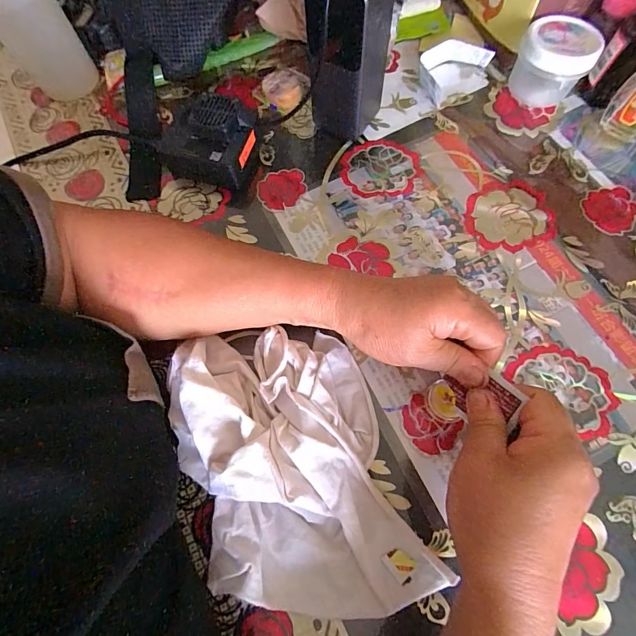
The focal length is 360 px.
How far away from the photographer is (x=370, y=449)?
25.6 cm

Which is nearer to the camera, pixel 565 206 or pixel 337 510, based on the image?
pixel 337 510

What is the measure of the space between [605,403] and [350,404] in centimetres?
18.7

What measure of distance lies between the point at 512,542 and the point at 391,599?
0.335ft

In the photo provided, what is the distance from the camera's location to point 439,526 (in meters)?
0.243

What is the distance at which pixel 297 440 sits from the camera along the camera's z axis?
0.233 meters

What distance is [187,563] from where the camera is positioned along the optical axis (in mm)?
239

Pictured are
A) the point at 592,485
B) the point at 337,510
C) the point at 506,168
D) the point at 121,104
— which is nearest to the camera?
the point at 592,485

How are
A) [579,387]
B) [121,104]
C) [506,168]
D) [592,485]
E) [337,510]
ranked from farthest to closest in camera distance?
[121,104] > [506,168] > [579,387] > [337,510] > [592,485]

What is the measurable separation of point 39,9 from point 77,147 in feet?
0.403

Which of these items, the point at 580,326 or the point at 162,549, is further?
the point at 580,326

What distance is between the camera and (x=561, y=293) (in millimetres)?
295

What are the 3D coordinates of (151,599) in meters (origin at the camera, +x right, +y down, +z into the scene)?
(-0.105, 0.177, 0.226)

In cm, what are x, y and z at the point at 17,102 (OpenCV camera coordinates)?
(-33.6, -24.1, 39.8)

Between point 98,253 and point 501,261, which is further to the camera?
point 501,261

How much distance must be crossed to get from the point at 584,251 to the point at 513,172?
9.6 centimetres

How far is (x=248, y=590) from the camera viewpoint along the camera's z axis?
0.699 feet

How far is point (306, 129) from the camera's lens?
36.9 cm

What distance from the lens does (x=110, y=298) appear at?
0.240 meters

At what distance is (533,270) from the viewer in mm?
303

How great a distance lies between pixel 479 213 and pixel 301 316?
7.89 inches

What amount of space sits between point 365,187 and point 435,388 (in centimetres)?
19.6

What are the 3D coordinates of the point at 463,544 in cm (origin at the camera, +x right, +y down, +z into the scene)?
(7.2, 11.2, 17.9)
